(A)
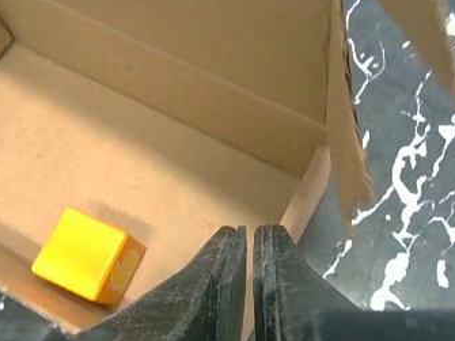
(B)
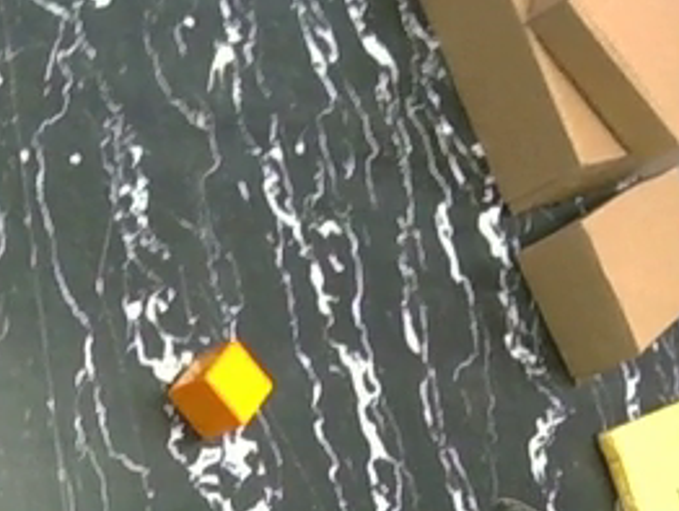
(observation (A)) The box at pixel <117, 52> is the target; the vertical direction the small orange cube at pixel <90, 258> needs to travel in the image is up.
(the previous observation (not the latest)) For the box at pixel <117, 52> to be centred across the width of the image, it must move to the right.
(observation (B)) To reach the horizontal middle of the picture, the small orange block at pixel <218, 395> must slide right.
